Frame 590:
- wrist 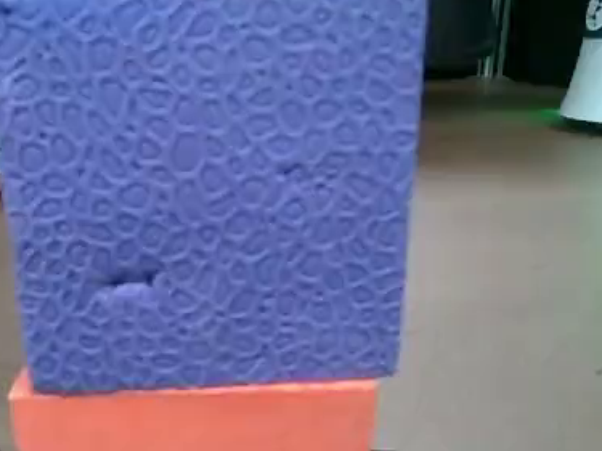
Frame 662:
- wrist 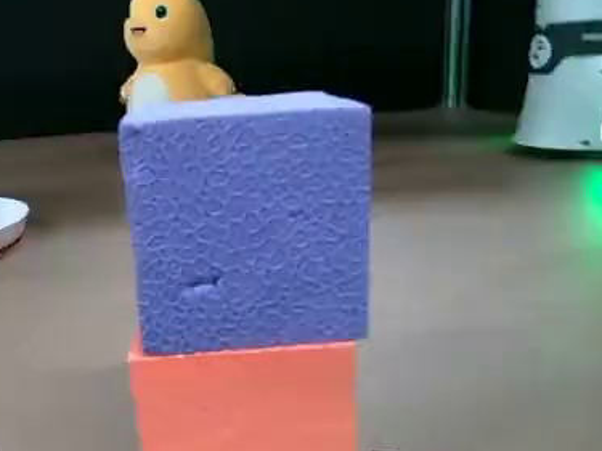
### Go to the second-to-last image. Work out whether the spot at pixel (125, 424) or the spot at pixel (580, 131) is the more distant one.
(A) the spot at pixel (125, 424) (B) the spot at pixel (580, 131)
B

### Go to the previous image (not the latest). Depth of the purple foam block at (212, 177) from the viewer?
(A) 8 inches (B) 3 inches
B

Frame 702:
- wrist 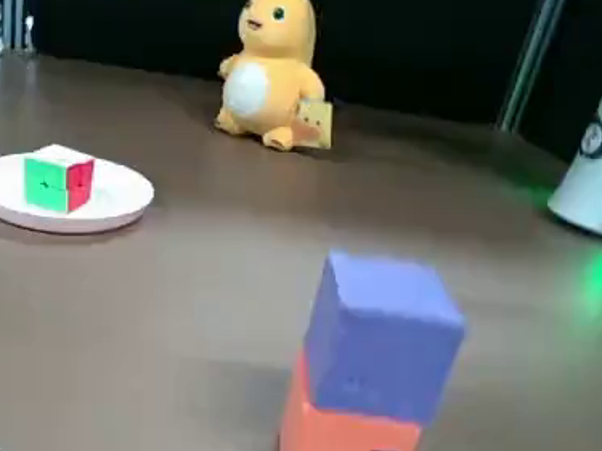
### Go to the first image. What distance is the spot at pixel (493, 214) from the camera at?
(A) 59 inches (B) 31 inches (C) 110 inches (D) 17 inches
D

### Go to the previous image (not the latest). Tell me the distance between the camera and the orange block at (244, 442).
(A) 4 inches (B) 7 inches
B

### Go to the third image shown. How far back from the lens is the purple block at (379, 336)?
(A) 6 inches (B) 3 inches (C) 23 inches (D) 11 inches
D

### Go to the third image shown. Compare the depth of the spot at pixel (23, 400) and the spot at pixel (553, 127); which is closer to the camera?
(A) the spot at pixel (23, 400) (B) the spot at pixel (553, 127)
A

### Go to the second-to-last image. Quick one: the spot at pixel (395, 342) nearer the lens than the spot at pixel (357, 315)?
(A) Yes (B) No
B

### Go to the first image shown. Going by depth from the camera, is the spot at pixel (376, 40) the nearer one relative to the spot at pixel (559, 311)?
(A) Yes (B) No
A

